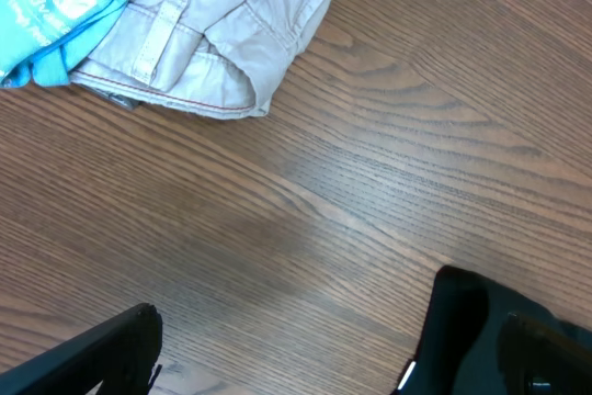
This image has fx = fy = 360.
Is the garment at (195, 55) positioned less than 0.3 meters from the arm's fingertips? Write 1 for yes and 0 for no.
1

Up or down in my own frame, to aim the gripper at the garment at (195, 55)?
up

